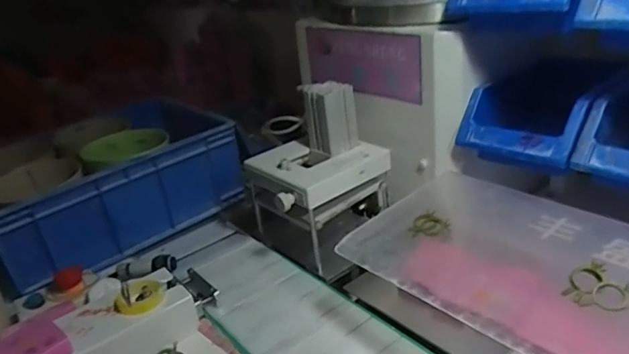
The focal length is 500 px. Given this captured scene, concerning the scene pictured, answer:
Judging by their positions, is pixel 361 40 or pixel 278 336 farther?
pixel 361 40

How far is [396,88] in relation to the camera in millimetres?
580

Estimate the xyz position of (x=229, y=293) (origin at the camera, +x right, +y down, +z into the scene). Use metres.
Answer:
(-0.093, 0.128, 0.548)

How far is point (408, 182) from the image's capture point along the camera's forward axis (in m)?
0.605

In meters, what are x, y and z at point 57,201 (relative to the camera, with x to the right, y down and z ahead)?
(-0.291, 0.028, 0.567)

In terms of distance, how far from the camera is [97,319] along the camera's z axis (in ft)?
1.585

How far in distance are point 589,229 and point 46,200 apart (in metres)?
0.541

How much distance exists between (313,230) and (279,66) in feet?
2.702

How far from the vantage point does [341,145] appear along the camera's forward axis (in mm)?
602

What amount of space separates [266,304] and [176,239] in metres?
0.219

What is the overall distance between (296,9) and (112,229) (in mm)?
669

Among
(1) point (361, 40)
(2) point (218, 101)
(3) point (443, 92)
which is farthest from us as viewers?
(2) point (218, 101)

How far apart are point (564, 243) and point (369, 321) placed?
0.635 ft

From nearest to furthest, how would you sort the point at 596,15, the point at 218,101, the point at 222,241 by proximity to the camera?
the point at 596,15, the point at 222,241, the point at 218,101

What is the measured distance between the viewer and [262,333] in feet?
1.613

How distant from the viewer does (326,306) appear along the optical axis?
1.691 ft

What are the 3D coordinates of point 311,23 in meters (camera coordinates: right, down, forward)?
(-0.004, -0.205, 0.670)

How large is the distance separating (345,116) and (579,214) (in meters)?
0.271

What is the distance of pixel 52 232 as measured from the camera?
61.6cm

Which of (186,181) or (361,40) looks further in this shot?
(186,181)

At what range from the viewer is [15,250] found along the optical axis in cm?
59.6

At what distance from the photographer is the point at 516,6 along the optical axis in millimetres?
439

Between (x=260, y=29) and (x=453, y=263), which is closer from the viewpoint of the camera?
(x=453, y=263)
